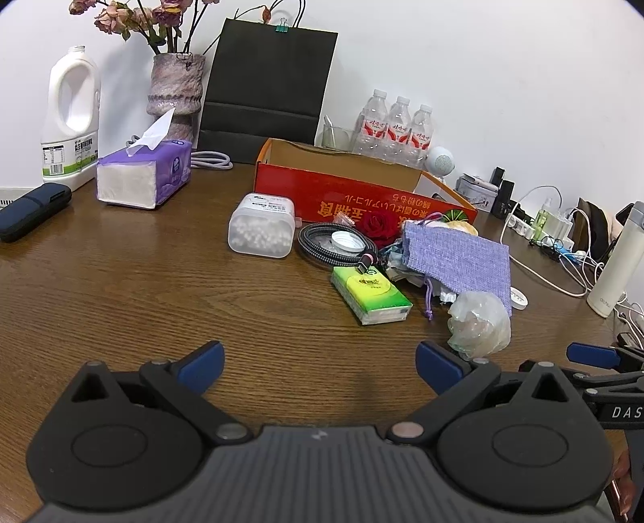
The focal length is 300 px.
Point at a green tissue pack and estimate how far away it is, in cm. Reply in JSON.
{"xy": [370, 295], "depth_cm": 25.1}
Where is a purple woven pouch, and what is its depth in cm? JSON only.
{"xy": [459, 256], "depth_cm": 31.2}
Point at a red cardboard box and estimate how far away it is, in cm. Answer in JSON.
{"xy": [363, 193], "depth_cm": 37.9}
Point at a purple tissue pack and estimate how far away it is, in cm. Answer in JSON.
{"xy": [144, 177], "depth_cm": 31.6}
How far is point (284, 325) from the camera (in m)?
0.229
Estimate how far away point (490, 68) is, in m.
0.607
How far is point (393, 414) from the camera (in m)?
0.178
